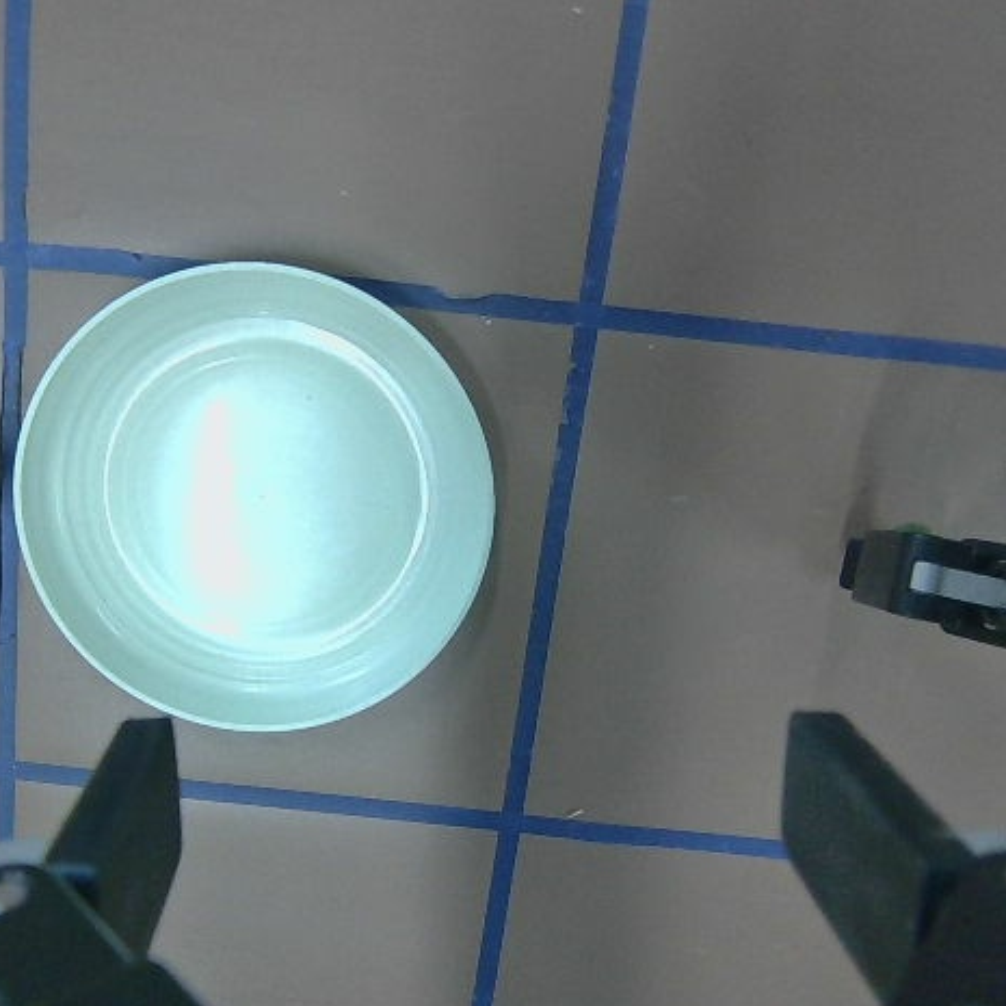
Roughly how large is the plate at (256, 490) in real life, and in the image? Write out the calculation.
Actual span ≈ 19.7 cm
Edge pixels: (83, 327), (422, 667)
Span in the image = sqrt((422 - 83)^2 + (667 - 327)^2) = 480 px
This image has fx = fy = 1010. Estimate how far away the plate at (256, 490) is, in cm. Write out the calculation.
Depth = focal length * actual span / span in the image = 1010 * 19.7 / 480 = 41.5 cm
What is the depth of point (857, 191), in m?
0.405
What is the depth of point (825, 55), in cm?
39.3
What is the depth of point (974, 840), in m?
0.477
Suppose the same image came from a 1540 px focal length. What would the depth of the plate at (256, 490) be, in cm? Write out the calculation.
Depth = focal length * actual span / span in the image = 1540 * 19.7 / 480 = 63.2 cm
